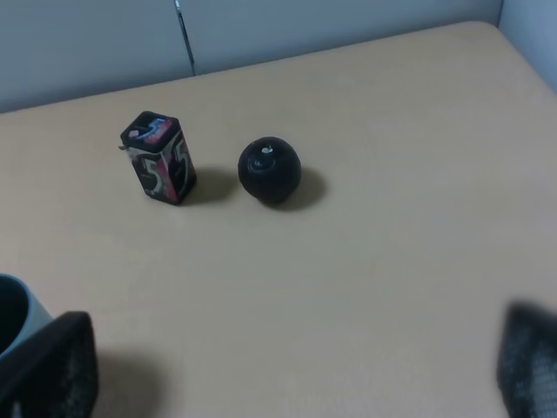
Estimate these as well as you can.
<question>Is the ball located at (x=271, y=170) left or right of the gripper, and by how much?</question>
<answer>Left 0.8 cm</answer>
